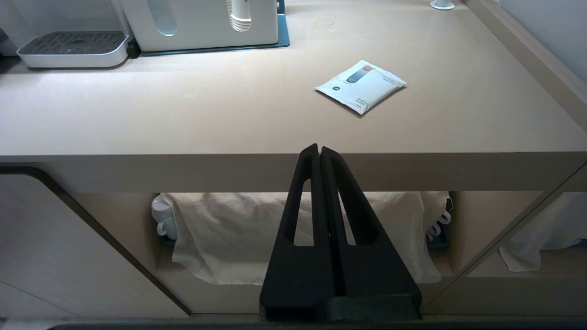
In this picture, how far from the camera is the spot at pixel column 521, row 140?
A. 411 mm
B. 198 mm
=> A. 411 mm
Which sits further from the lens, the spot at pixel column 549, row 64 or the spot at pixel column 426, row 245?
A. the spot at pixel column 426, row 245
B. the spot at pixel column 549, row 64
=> A. the spot at pixel column 426, row 245
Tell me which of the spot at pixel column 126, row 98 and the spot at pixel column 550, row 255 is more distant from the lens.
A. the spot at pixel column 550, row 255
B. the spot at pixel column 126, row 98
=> A. the spot at pixel column 550, row 255
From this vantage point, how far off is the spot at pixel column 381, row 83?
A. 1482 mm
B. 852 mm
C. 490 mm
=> C. 490 mm
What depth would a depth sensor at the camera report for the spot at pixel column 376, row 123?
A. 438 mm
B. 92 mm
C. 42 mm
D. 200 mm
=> A. 438 mm
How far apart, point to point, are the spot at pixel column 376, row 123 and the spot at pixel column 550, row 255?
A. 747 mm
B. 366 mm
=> A. 747 mm
